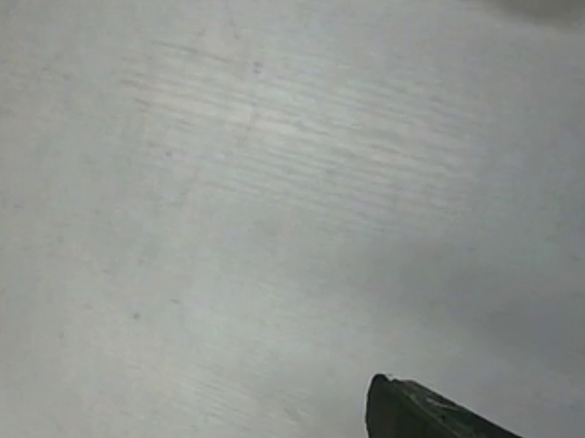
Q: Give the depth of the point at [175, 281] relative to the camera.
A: 31.8 centimetres, roughly.
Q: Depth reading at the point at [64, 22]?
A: Looks like 32.7 centimetres.
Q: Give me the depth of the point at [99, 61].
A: 32.5 centimetres from the camera.
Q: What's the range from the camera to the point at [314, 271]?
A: Somewhere near 30.9 centimetres.
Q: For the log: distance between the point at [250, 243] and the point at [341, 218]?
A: 4.0 centimetres or so.
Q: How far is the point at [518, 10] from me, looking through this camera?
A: It's about 29.8 centimetres away.
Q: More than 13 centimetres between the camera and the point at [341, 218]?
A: yes
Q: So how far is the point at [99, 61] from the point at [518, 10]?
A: Estimated: 17.6 centimetres.
